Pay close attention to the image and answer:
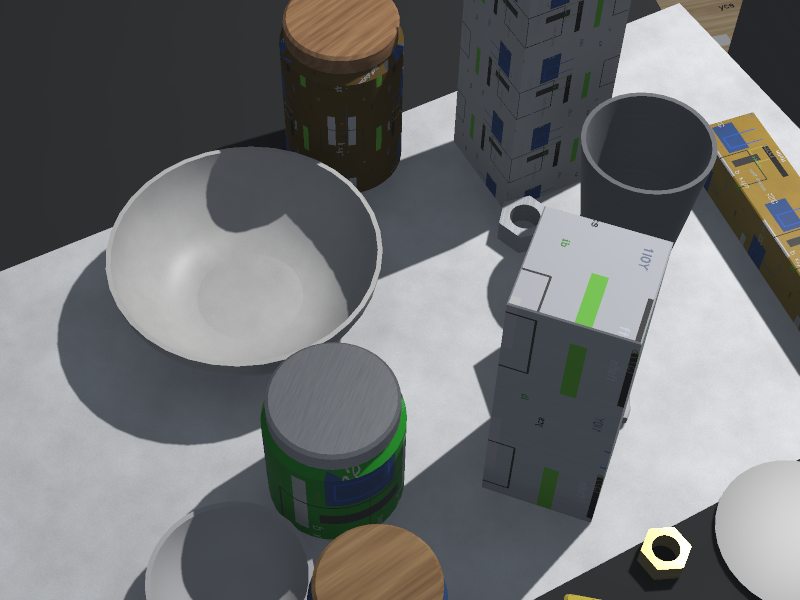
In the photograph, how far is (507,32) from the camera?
84.2cm

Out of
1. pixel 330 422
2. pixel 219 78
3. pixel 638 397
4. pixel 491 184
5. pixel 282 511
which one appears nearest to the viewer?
pixel 330 422

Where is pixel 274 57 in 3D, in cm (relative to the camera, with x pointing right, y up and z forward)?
(-9.3, 18.0, 103.6)

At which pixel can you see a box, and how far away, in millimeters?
[570,359], 695 millimeters

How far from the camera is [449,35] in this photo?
1.053 meters

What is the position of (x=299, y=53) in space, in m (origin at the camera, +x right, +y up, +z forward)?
(-0.062, 0.152, 0.863)

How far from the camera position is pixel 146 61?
40.62 inches

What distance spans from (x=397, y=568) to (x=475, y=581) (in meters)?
0.115

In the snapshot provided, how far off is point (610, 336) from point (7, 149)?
0.504m

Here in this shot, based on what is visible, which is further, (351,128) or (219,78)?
(219,78)

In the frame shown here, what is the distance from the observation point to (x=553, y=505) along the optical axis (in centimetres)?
81.8

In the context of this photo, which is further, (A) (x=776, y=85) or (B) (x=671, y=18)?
(A) (x=776, y=85)

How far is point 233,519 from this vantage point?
31.35 inches

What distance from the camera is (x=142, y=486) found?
828 mm

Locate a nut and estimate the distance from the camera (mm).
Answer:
(519,213), 943 mm

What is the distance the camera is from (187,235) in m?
0.921

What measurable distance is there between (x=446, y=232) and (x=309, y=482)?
253 millimetres

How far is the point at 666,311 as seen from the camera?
90.8 cm

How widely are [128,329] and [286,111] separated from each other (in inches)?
6.95
